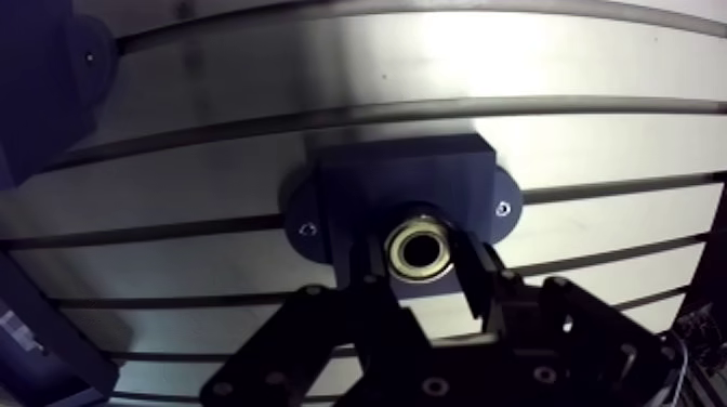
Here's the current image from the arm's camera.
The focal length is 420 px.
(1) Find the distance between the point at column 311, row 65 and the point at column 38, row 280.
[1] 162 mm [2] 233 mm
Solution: 2
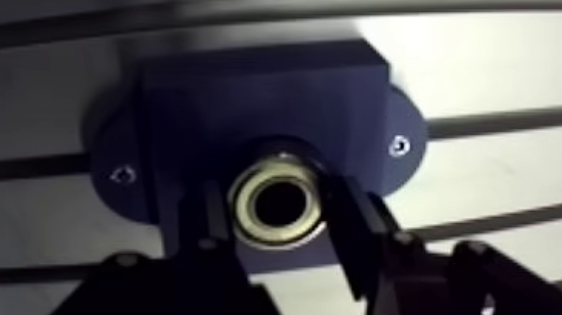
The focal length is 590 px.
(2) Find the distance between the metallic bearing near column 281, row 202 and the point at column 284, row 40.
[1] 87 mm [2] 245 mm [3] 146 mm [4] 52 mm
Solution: 4
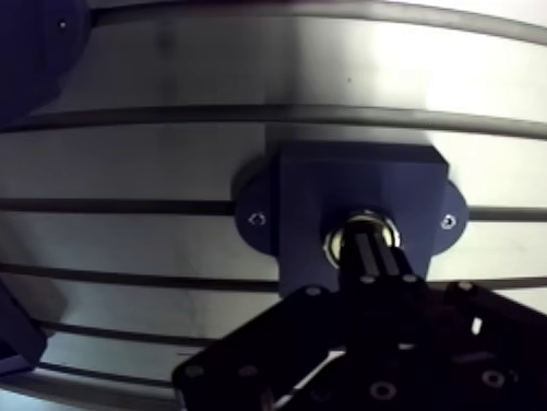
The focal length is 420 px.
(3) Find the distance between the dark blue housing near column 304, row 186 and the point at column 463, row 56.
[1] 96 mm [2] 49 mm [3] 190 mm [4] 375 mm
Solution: 1
